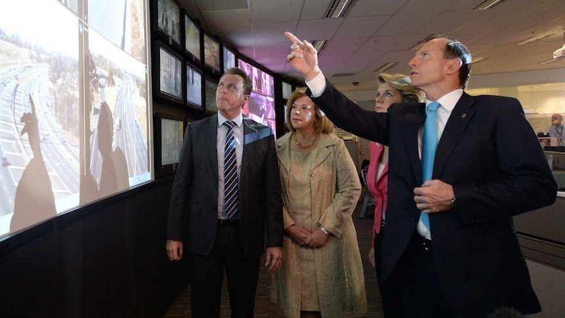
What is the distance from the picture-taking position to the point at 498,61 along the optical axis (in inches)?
283

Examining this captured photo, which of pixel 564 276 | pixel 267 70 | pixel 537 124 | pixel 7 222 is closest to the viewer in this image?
pixel 7 222

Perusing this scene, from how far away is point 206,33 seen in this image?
12.5 feet

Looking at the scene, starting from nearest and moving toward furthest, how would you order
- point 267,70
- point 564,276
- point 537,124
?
1. point 564,276
2. point 267,70
3. point 537,124

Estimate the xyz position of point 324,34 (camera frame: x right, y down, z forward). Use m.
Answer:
(0.72, -2.12, 4.89)

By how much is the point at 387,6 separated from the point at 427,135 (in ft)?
11.9

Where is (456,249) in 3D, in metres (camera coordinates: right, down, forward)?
(0.53, 0.27, 0.87)

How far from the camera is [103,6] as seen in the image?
4.52 feet

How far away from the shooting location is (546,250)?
1.50 m

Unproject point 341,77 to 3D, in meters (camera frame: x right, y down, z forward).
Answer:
(1.67, -2.33, 8.19)

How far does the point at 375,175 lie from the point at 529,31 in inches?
229

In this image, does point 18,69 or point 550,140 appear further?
point 550,140

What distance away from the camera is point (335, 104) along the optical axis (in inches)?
41.5

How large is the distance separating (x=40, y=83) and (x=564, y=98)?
1211 cm

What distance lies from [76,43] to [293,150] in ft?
3.74

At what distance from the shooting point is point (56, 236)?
3.67ft

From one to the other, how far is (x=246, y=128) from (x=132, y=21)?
1.06 meters

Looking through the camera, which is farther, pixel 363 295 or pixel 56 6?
pixel 363 295

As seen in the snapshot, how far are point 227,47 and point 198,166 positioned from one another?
386cm

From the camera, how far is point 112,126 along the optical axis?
1.44 meters

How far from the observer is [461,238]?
0.87 m

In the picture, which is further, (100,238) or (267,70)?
(267,70)

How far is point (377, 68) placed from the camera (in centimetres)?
739
